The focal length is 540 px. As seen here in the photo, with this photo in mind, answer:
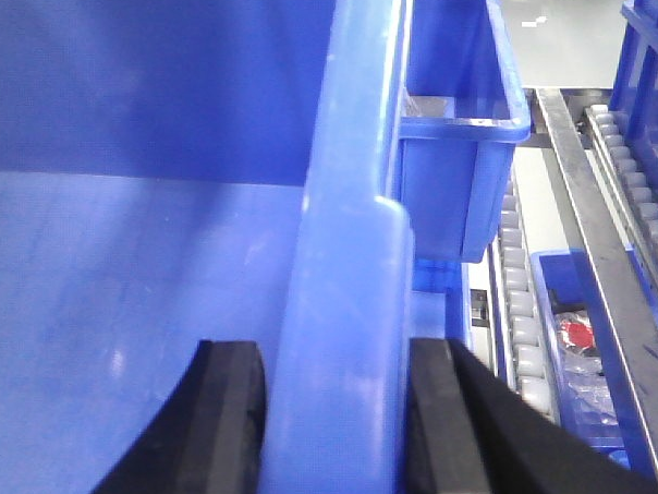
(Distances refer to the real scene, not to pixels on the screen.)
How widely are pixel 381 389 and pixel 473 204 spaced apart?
0.437 m

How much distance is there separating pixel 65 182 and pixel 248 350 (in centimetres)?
26.3

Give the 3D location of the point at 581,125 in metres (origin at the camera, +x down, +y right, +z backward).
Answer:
(-0.194, 0.403, -0.867)

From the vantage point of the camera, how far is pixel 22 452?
254 mm

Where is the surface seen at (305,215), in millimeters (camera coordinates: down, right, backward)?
(-7, -5, -110)

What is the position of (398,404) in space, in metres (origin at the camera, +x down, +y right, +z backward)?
(0.026, 0.011, -0.089)

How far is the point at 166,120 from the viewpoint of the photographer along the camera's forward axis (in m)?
0.280

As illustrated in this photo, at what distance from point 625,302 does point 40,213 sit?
494 mm

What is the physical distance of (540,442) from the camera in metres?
0.078

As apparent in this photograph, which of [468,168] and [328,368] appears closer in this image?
[328,368]

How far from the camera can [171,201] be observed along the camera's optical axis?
12.30 inches

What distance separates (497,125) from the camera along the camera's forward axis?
1.435 ft

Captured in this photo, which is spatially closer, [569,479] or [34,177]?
[569,479]

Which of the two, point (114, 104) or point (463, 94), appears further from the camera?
point (463, 94)

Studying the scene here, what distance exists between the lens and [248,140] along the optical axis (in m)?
0.289

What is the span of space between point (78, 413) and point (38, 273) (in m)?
0.086

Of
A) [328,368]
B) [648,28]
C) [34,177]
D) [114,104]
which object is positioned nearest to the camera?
[328,368]

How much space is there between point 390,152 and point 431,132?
33.0 cm

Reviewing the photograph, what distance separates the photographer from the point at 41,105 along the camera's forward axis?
0.916ft

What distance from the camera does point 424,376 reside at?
0.099 m

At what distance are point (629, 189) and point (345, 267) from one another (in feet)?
2.417

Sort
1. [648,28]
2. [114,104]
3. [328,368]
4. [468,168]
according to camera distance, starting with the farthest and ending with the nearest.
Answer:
[648,28]
[468,168]
[114,104]
[328,368]

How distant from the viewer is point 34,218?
313 millimetres
